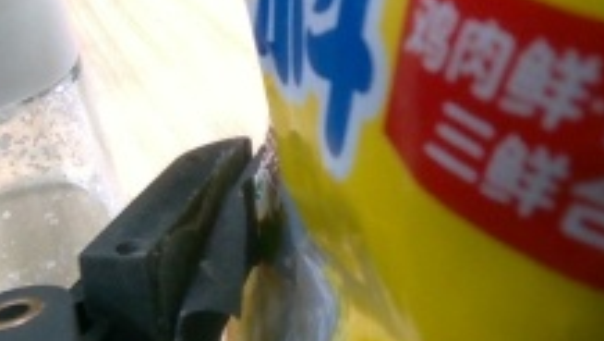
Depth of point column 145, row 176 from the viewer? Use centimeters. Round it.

Maybe 24 centimeters.

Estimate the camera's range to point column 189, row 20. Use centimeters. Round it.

36 centimeters or so.

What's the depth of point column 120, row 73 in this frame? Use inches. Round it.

That's 12 inches.

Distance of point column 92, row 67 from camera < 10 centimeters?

no

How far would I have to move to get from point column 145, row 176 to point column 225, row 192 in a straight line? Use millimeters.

Best guess: 148 millimeters.

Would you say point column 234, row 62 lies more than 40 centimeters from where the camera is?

no

